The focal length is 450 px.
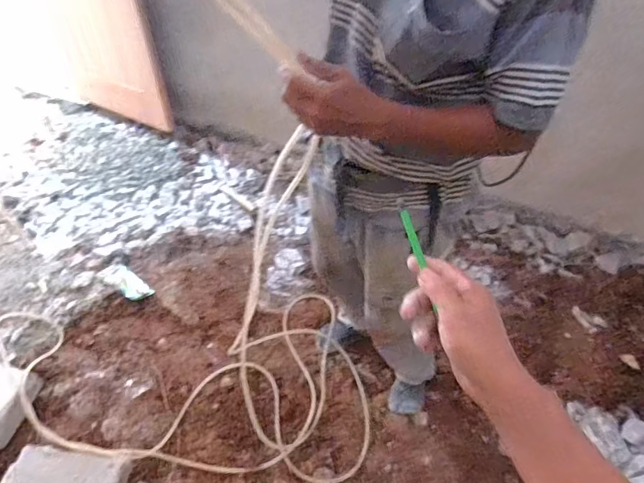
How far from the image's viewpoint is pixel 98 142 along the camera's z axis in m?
2.351

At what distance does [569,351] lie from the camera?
1530mm

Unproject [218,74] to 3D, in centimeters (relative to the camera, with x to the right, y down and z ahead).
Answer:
(-51.0, -81.9, 219.5)

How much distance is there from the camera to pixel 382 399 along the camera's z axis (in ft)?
4.759

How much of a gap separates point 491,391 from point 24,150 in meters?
2.590

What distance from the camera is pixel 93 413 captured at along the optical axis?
1377 mm

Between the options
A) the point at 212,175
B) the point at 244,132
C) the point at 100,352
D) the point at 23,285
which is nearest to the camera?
the point at 100,352

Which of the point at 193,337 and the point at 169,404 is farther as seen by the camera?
the point at 193,337

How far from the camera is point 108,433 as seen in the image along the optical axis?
132.9 centimetres

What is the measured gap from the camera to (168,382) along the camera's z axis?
4.720 feet

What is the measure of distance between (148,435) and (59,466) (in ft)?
0.773

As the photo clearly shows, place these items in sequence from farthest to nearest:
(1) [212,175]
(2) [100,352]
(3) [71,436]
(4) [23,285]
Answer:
(1) [212,175] > (4) [23,285] > (2) [100,352] > (3) [71,436]

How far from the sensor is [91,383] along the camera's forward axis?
1443 millimetres

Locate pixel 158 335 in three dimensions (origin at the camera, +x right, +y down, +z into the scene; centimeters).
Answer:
(-57.4, 33.0, 156.0)

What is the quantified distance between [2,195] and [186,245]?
0.958 metres

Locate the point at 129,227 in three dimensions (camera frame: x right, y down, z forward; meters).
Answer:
(-0.839, -0.059, 1.931)

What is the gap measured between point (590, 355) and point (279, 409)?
102.7cm

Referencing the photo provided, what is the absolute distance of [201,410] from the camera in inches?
54.13

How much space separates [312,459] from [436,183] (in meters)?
0.883

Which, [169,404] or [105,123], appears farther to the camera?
[105,123]

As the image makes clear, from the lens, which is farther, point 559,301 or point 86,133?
point 86,133

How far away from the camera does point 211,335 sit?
1.550 metres

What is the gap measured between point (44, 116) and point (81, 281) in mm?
1282
